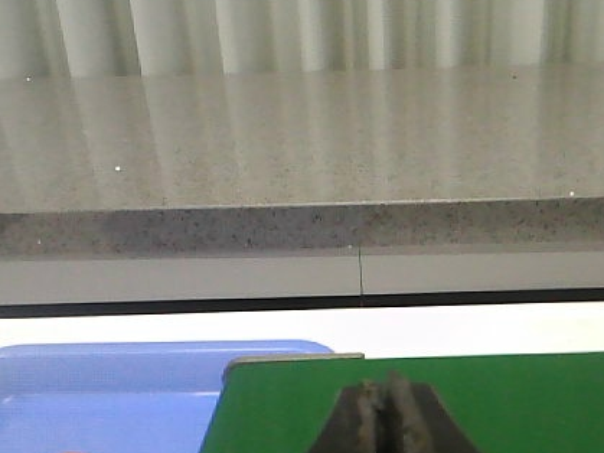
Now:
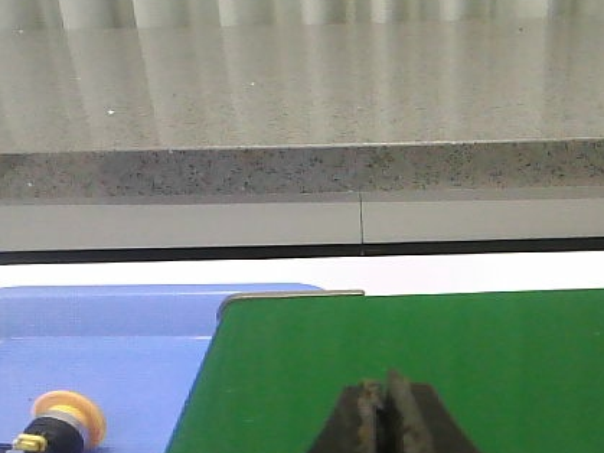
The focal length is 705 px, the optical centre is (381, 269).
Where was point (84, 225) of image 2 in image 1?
[91, 280]
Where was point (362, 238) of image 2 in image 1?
[362, 290]
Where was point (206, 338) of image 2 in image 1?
[211, 394]
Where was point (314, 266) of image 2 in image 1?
[316, 318]
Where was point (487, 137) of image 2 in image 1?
[483, 194]
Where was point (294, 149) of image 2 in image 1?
[296, 206]
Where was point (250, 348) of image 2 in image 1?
[255, 414]
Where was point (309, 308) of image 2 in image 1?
[311, 371]
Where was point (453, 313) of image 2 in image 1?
[451, 377]
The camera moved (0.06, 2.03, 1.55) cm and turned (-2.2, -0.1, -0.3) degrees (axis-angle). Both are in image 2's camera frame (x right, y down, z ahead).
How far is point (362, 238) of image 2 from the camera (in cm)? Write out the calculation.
In image 1: (362, 290)
Lens distortion: small
With the camera's turn undone = (362, 290) rotated by (2.2, 0.1, 0.3) degrees = (363, 263)
Disparity in y = 263 - 238 = 25 px
Pixels from centre = 263 - 269 = -6 px
Depth = (focal length × move down - pixels from centre × move ahead) / disparity = (705 × 2.03 - (-6) × 1.55) / 25 = (1431.15 - (-9.3)) / 25 = 1440.45 / 25 = 57.6 cm
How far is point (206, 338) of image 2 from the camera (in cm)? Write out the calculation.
In image 1: (211, 394)
Lens distortion: small
With the camera's turn undone = (211, 394) rotated by (2.2, 0.1, 0.3) degrees = (213, 365)
Disparity in y = 365 - 338 = 27 px
Pixels from centre = 365 - 269 = 96 px
Depth = (focal length × move down - pixels from centre × move ahead) / disparity = (705 × 2.03 - 96 × 1.55) / 27 = (1431.15 - 148.8) / 27 = 1282.35 / 27 = 47.5 cm
